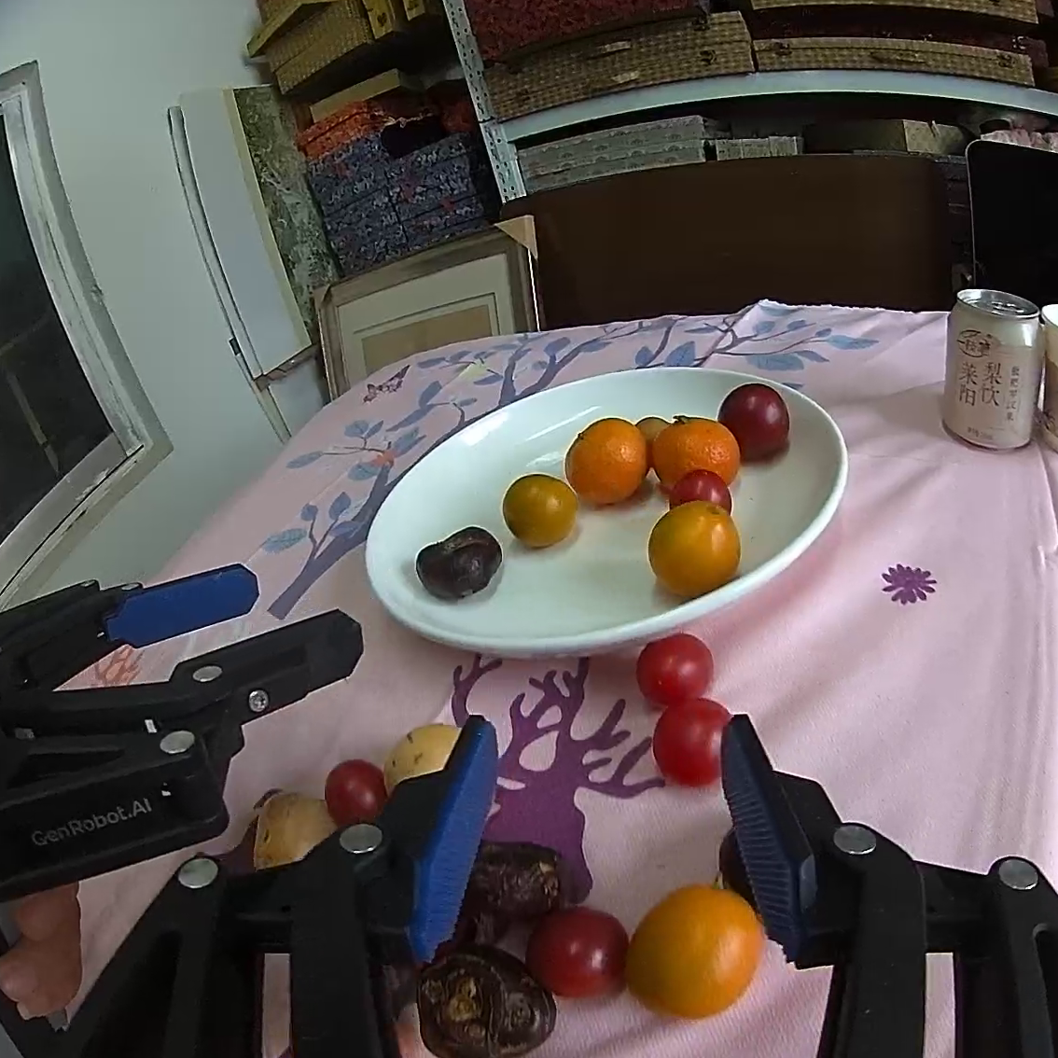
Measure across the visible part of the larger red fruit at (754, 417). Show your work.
Physical size ~ 4.2 cm
Edges: (738, 387), (775, 455)
Apparent size = sqrt((775 - 738)**2 + (455 - 387)**2) = 77 px
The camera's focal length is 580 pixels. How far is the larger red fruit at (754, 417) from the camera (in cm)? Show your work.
Depth = focal length * physical size / apparent size = 580 * 4.2 / 77 = 31.6 cm
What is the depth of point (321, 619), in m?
0.134
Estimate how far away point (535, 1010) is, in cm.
13.0
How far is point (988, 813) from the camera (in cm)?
15.3
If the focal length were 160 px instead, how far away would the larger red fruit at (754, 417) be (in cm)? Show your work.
Depth = focal length * physical size / apparent size = 160 * 4.2 / 77 = 8.7 cm
